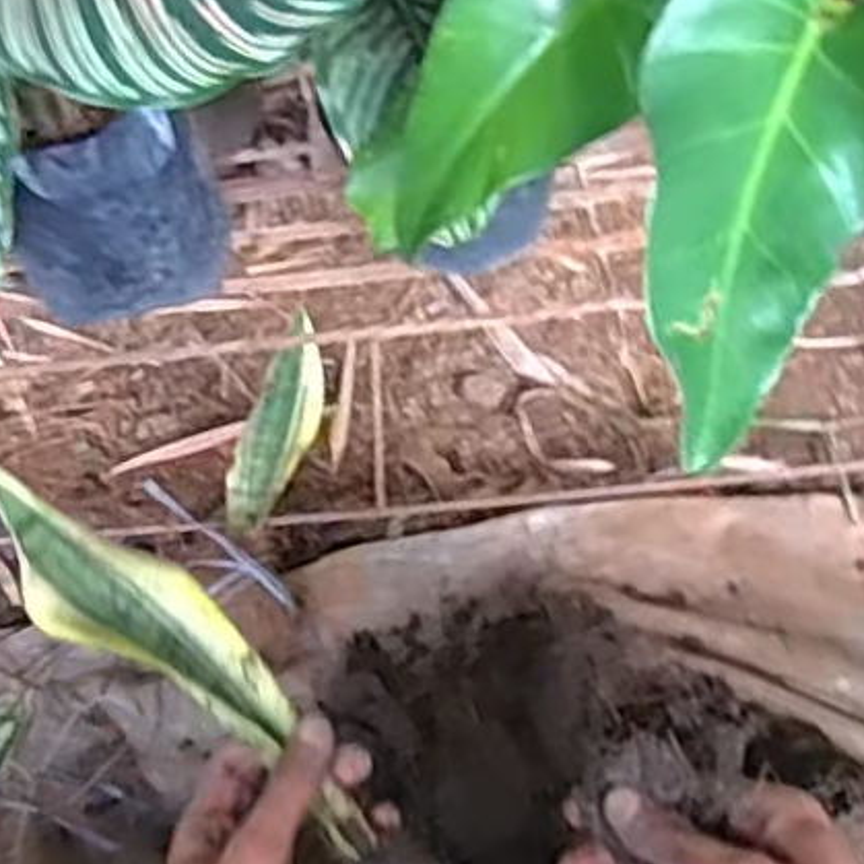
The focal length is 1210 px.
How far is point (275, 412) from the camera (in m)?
0.987
